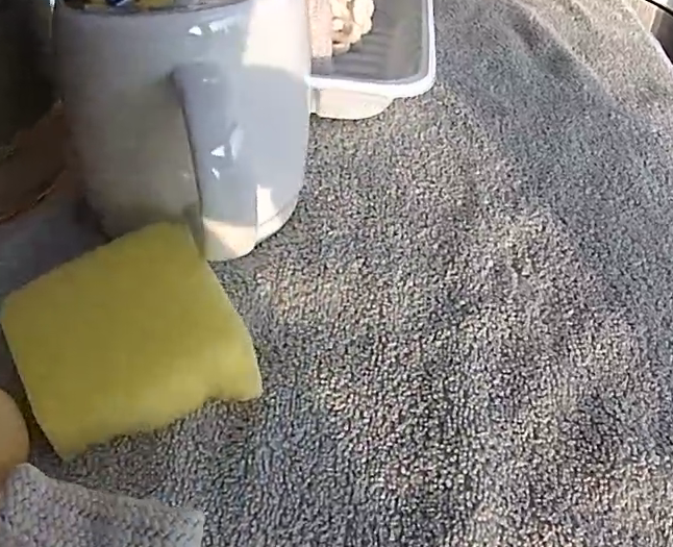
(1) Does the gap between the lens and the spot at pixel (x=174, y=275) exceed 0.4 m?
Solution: No.
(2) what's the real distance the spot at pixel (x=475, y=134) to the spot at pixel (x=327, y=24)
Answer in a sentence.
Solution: The direct distance between the spot at pixel (x=475, y=134) and the spot at pixel (x=327, y=24) works out to 0.099 m.
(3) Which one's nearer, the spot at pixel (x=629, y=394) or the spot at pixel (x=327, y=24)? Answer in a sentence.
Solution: The spot at pixel (x=629, y=394) and the spot at pixel (x=327, y=24) differ in depth, and the closer of them is the spot at pixel (x=629, y=394).
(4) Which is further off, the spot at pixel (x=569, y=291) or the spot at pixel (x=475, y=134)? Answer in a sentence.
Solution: In this photo, of the spot at pixel (x=569, y=291) and the spot at pixel (x=475, y=134), the more distant one is the spot at pixel (x=475, y=134).
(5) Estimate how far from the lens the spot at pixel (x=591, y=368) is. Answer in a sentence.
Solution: The depth of the spot at pixel (x=591, y=368) is 0.212 m.
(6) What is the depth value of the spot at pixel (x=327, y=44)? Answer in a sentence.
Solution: Looking through the camera, the spot at pixel (x=327, y=44) is about 0.327 m away.
